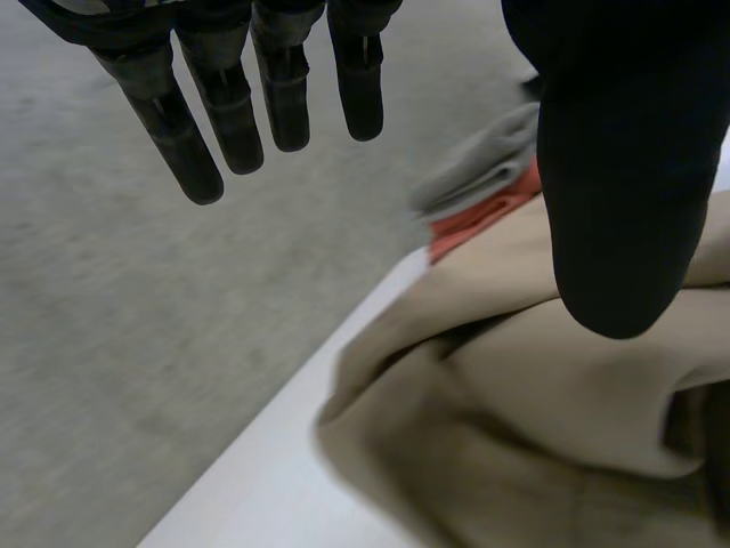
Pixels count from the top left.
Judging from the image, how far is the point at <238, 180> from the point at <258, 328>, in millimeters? 270 mm.
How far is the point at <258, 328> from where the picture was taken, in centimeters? 77.5 cm.
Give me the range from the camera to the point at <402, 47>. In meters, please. 1.220 m.
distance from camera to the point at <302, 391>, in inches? 27.7 in.
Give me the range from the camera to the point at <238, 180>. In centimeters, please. 81.4 cm.
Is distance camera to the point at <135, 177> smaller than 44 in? Yes.
